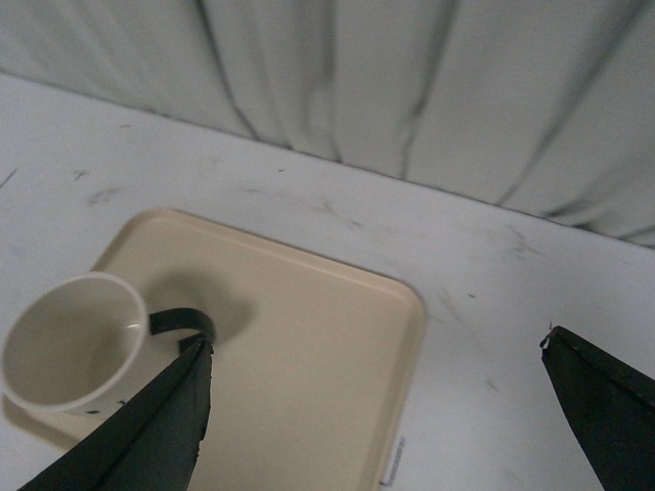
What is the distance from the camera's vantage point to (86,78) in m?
0.474

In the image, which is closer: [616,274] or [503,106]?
[503,106]

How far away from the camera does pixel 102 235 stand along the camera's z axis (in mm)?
419

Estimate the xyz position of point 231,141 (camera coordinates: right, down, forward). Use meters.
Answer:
(-0.113, -0.128, 0.479)

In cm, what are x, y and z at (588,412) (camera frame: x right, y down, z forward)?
(5.5, 3.4, 8.5)

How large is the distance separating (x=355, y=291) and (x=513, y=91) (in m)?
0.202

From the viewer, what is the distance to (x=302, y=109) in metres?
0.373

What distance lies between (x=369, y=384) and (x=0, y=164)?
1.625 ft

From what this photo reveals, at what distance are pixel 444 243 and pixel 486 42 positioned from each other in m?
0.193

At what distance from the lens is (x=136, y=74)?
0.423 m

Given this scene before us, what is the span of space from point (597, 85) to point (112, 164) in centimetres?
47.3

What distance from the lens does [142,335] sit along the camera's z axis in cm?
26.7

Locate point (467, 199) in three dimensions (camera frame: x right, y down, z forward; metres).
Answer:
(0.144, -0.052, 0.420)

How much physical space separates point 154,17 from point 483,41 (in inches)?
10.41

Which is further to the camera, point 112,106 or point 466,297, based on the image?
point 112,106

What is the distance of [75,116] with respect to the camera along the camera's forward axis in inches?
20.30

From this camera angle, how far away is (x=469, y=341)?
0.347m

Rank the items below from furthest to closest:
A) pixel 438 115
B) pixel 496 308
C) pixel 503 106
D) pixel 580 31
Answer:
pixel 496 308 → pixel 438 115 → pixel 503 106 → pixel 580 31

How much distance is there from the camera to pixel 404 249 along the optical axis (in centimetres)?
39.6

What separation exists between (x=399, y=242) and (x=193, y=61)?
0.840ft

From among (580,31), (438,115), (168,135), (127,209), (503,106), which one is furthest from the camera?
(168,135)

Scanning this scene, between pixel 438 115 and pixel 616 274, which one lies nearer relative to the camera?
pixel 438 115

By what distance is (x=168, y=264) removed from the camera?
39.7cm
